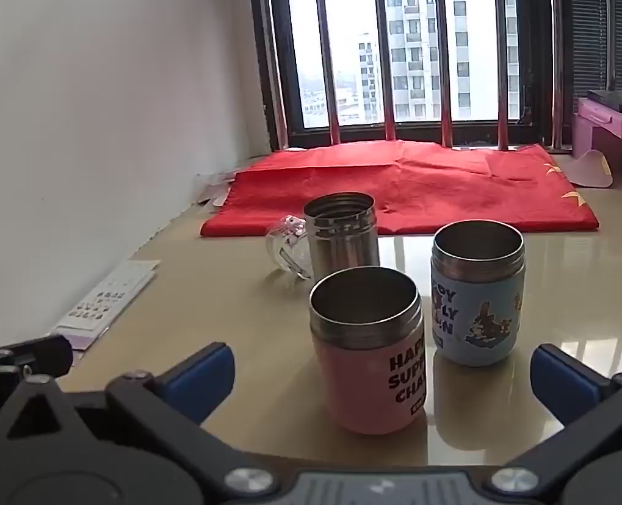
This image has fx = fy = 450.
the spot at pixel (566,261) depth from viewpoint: 20.5 inches
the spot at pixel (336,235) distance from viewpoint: 15.0 inches
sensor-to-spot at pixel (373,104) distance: 41.8 inches
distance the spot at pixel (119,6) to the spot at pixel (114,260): 17.1 inches
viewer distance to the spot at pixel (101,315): 22.5 inches
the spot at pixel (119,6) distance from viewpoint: 25.9 inches
